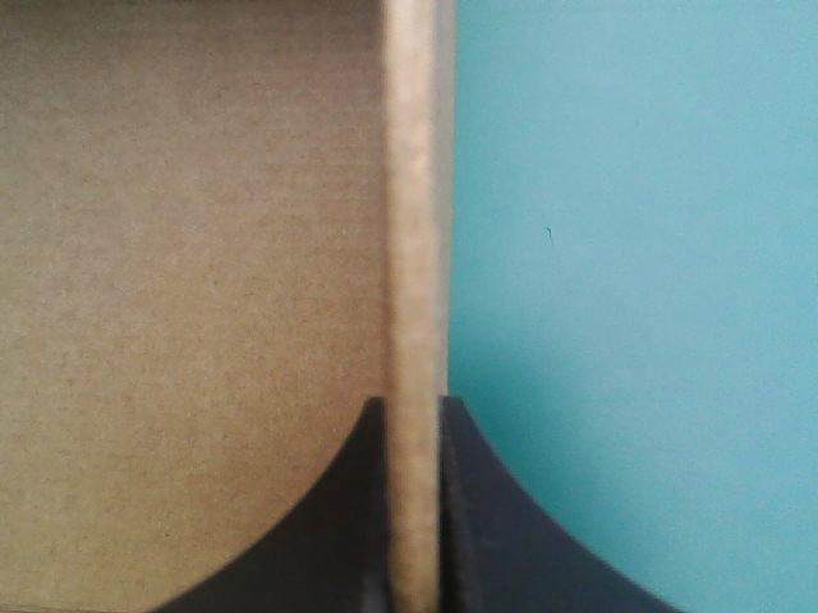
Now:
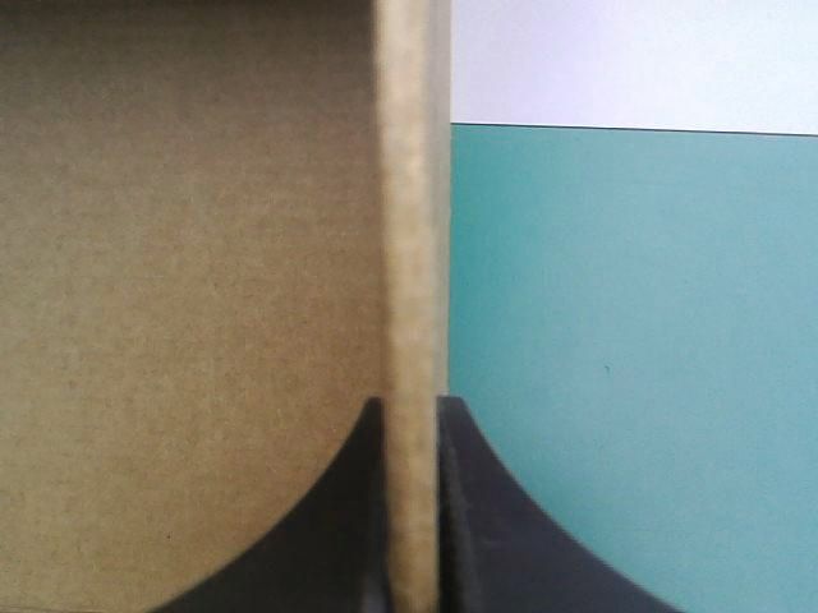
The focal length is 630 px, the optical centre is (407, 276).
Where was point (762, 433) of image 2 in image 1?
[728, 289]
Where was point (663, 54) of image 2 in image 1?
out of view
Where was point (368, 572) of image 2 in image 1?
on the gripper
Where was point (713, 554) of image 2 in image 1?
[676, 424]
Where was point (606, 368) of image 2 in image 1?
[555, 234]
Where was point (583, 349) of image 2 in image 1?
[529, 215]
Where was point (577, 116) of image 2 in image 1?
out of view
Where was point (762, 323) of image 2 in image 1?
[729, 166]
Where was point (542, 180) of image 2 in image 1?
[477, 22]
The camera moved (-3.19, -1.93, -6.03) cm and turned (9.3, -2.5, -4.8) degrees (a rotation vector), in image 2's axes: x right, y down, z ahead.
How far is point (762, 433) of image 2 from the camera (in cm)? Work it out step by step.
Match in image 1: (728, 289)
Lens distortion: small
Corrected for the turn = (728, 289) rotated by (-9.3, 2.5, 4.8) degrees = (764, 424)
Disparity in y = 424 − 433 = -9 px, too small to triangulate
Depth ≈ 40.1 cm
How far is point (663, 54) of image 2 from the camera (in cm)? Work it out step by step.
Match in image 1: out of view, so can't triangulate
Depth ≈ 55.3 cm
